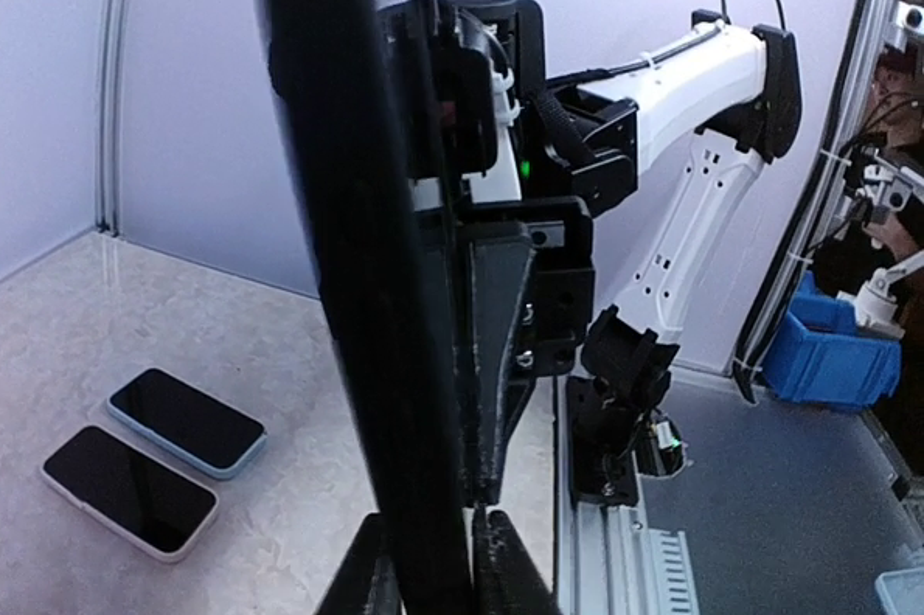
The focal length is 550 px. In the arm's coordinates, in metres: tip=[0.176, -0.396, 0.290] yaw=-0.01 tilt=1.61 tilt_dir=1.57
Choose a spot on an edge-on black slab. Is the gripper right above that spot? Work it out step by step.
Edge-on black slab: pixel (373, 277)
Where the gripper would land: below the picture
Error right in the picture ~ -0.019 m
Error up in the picture ~ -0.021 m (measured parallel to the ground, though from here the point appears above the landing spot)
Picture right, in the arm's axes = (cos(yaw), sin(yaw)) = (cos(-0.01), sin(-0.01)) = (1.000, -0.010)
Picture up, in the arm's axes = (-sin(yaw), cos(yaw)) = (0.010, 1.000)
Move = error right * picture right + error up * picture up = -0.019 * (1.000, -0.010) + (-0.021) * (0.010, 1.000) = (-0.019, -0.021) m
Target = tip + move = (0.176, -0.396) + (-0.019, -0.021) = (0.157, -0.417) m
Distance to move = sqrt((-0.019)**2 + (-0.021)**2) = 0.028 m
Lined up (within 0.02 m)? 0.028 >= 0.02, so no
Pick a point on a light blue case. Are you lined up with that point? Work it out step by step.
Light blue case: pixel (187, 421)
Where the gripper would land: below the picture
Error right in the picture ~ -0.170 m
Error up in the picture ~ 0.286 m
Picture right, in the arm's axes = (cos(yaw), sin(yaw)) = (cos(-0.01), sin(-0.01)) = (1.000, -0.010)
Picture up, in the arm's axes = (-sin(yaw), cos(yaw)) = (0.010, 1.000)
Move = error right * picture right + error up * picture up = -0.170 * (1.000, -0.010) + 0.286 * (0.010, 1.000) = (-0.167, 0.288) m
Target = tip + move = (0.176, -0.396) + (-0.167, 0.288) = (0.009, -0.108) m
Distance to move = sqrt((-0.167)**2 + 0.288**2) = 0.333 m
Lined up (within 0.02 m)? 0.333 >= 0.02, so no
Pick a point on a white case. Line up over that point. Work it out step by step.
White case: pixel (129, 485)
Where the gripper would land: below the picture
Error right in the picture ~ -0.191 m
Error up in the picture ~ 0.199 m
Picture right, in the arm's axes = (cos(yaw), sin(yaw)) = (cos(-0.01), sin(-0.01)) = (1.000, -0.010)
Picture up, in the arm's axes = (-sin(yaw), cos(yaw)) = (0.010, 1.000)
Move = error right * picture right + error up * picture up = -0.191 * (1.000, -0.010) + 0.199 * (0.010, 1.000) = (-0.189, 0.201) m
Target = tip + move = (0.176, -0.396) + (-0.189, 0.201) = (-0.013, -0.195) m
Distance to move = sqrt((-0.189)**2 + 0.201**2) = 0.276 m
Lined up before moving (within 0.02 m)? 0.276 >= 0.02, so no
